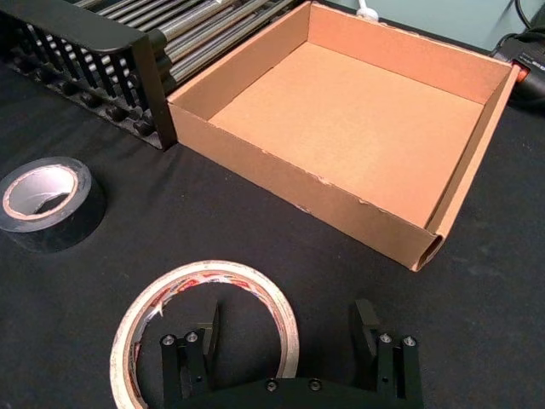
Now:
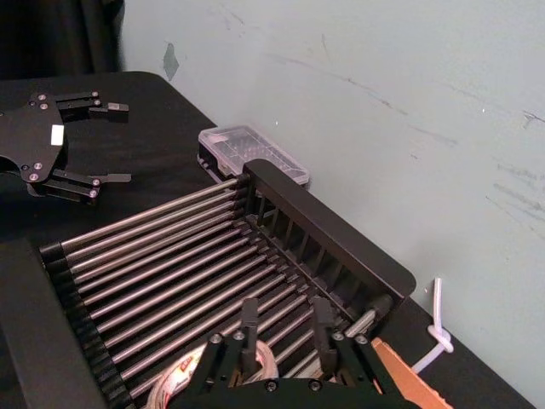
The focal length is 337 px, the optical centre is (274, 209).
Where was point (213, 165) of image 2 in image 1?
out of view
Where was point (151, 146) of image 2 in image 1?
out of view
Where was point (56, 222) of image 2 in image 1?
out of view
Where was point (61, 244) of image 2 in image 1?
out of view
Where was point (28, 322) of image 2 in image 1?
out of view
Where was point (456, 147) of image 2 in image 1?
out of view
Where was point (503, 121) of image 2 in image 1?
out of view
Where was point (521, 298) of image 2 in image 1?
out of view
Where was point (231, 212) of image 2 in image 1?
out of view
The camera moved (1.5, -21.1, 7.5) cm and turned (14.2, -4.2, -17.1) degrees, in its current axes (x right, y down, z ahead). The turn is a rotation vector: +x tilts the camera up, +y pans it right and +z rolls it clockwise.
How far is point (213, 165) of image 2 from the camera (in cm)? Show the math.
In image 1: out of view, so can't triangulate
Depth by eye ≈ 47.5 cm
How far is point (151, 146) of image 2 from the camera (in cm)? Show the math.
In image 1: out of view, so can't triangulate
Depth by eye ≈ 53.1 cm
